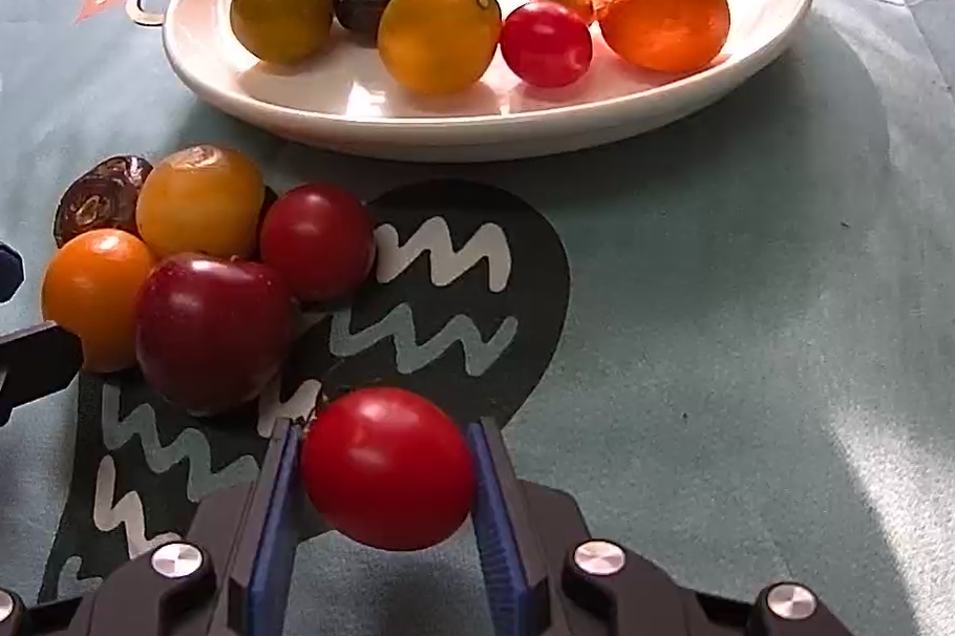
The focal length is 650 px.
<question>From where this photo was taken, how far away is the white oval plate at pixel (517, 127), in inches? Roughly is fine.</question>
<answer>6 in</answer>
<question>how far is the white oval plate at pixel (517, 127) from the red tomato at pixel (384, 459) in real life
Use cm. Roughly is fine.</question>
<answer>8 cm</answer>
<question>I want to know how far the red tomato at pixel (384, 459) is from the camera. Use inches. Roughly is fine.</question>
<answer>4 in</answer>
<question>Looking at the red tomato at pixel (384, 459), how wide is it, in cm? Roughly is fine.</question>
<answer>3 cm</answer>
